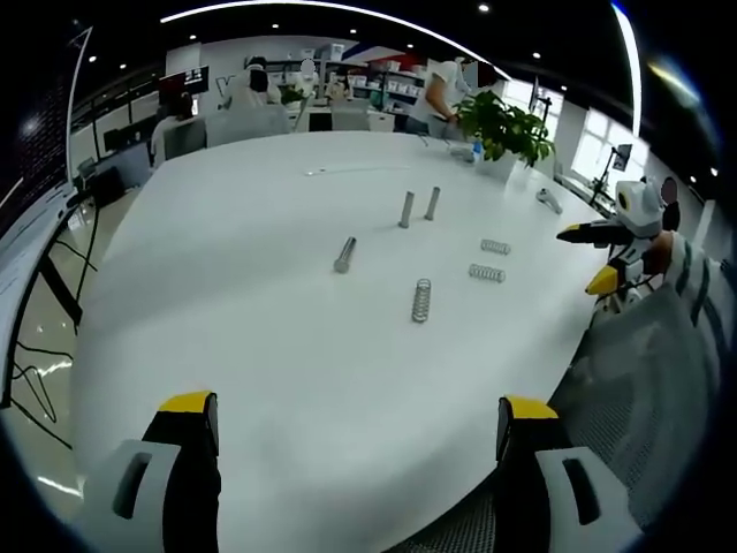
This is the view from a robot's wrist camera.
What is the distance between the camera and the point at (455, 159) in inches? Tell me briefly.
Maybe 33.4 inches.
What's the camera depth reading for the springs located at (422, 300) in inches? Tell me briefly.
Looks like 10.0 inches.
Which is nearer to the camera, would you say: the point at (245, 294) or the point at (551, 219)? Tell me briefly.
The point at (245, 294).
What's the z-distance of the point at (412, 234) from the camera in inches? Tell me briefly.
13.8 inches or so.
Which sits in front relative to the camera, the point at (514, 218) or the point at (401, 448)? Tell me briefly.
The point at (401, 448) is nearer.
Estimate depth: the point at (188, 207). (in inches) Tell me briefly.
14.2 inches, roughly.
